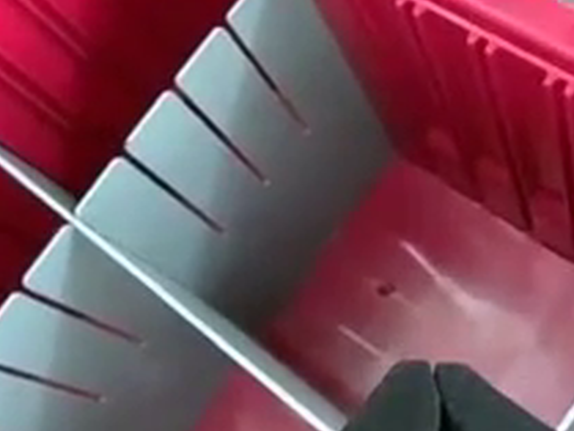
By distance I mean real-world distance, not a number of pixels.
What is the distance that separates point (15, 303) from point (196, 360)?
14.0 centimetres

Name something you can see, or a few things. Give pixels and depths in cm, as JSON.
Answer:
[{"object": "grey dividers", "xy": [177, 218], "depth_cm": 38.8}]

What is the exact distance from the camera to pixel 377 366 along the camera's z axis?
47.1cm

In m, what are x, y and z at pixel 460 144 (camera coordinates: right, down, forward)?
(0.082, -0.033, 0.414)

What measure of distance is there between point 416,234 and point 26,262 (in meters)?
0.21

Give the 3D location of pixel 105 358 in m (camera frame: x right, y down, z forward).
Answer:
(-0.079, 0.063, 0.399)

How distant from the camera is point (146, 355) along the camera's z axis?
0.42 m

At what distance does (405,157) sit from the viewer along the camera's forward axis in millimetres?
498

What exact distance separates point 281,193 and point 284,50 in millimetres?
82

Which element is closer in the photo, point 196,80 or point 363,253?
point 196,80

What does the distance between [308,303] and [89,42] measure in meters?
0.18

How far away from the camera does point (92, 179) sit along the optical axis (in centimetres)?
48.0

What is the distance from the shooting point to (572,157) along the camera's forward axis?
329 millimetres

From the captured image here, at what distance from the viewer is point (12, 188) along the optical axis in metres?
0.44

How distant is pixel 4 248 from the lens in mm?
452

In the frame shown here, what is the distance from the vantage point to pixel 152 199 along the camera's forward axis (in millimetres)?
370
